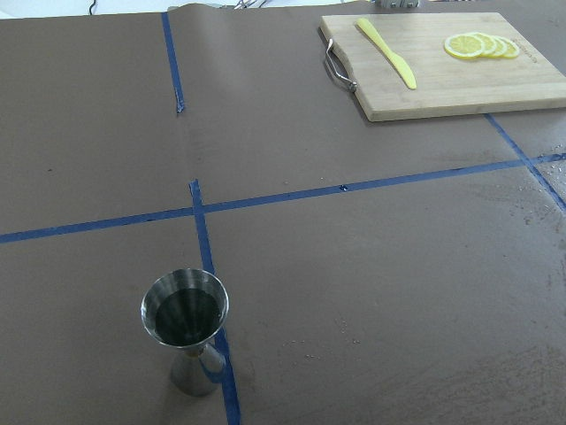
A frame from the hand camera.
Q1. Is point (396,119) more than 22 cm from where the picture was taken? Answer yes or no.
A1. yes

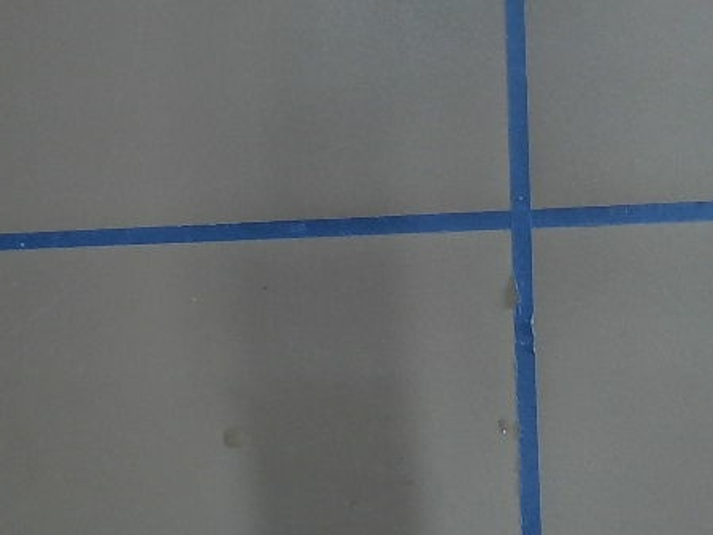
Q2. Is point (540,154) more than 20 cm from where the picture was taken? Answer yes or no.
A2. yes

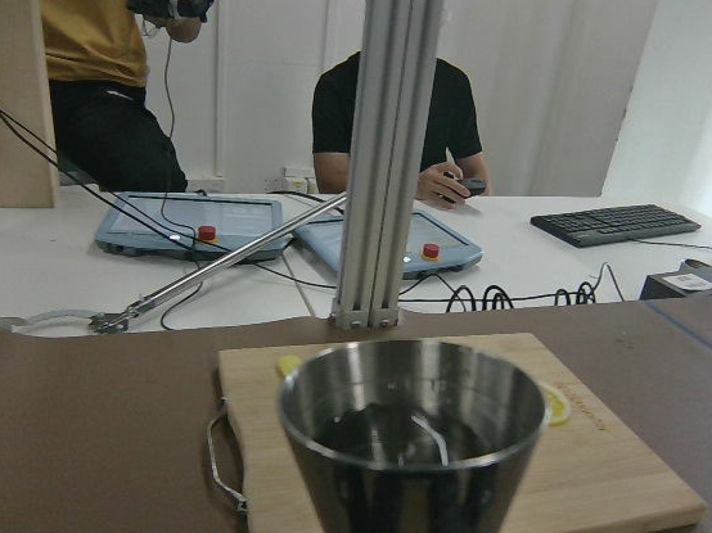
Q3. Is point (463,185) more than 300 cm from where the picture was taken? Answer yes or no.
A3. no

